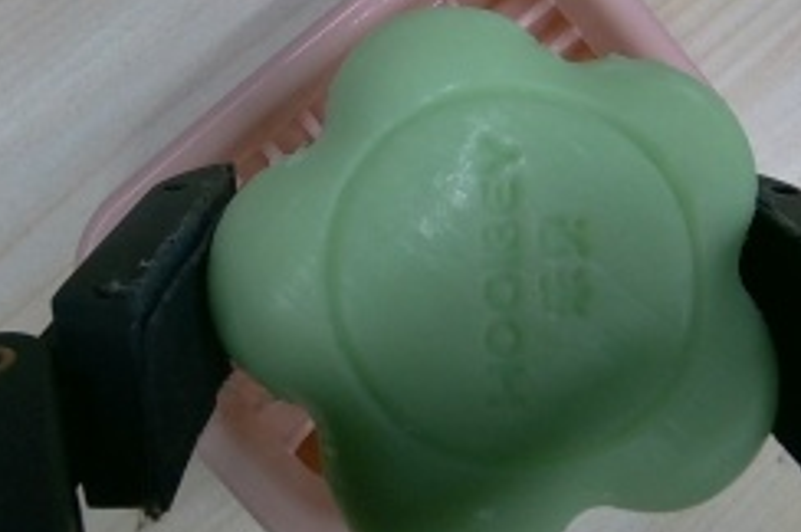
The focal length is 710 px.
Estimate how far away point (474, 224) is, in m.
0.073
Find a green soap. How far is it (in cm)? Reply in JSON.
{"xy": [480, 297], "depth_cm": 7.4}
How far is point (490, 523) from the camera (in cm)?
7.5
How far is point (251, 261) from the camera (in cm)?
7.4
